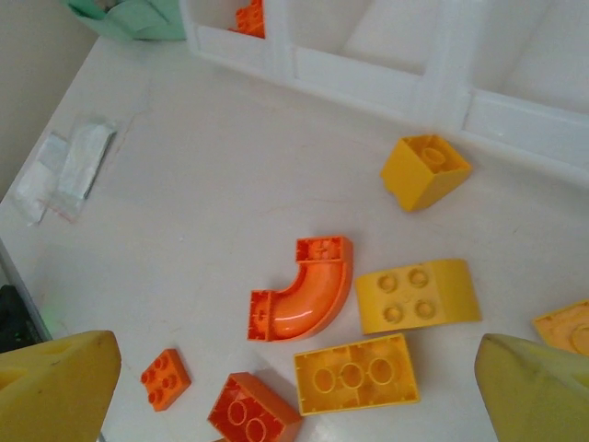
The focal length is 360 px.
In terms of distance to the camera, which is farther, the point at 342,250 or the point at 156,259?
the point at 156,259

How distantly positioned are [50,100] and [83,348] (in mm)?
598

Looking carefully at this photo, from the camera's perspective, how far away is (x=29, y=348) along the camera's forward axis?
0.08 meters

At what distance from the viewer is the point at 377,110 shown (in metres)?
0.21

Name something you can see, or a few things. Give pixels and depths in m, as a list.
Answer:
- counter (184, 184): 0.328 m
- white tray (369, 78): 0.210 m

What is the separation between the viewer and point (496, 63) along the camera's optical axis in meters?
0.18

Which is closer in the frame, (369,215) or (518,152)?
(518,152)

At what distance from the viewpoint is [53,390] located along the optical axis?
0.232 feet

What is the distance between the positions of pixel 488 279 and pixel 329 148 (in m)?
0.13

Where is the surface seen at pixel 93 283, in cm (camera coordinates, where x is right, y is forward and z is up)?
(-19.6, 35.4, -6.1)

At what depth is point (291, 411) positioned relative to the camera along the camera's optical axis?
0.21m

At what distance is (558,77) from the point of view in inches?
7.76

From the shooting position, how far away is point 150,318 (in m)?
0.30

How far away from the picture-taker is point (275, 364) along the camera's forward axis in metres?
0.23

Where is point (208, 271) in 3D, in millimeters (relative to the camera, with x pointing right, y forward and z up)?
(-66, 284, -39)

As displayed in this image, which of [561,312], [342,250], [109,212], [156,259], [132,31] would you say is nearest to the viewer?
[561,312]

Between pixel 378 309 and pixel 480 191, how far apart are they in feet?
0.29

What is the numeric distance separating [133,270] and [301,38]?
0.24 m
